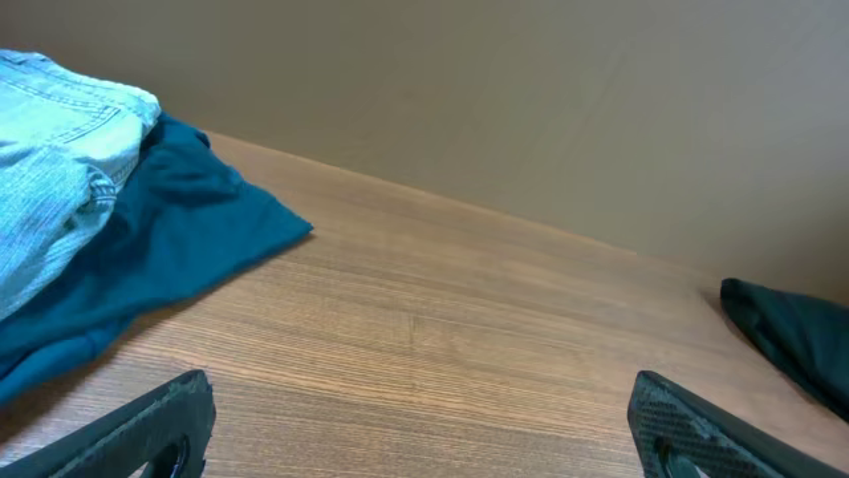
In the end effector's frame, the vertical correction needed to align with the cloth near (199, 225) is 8.2 centimetres down.
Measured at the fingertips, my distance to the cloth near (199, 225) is 34.7 centimetres.
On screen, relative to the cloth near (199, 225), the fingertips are lower.
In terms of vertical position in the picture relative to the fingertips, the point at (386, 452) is further down.
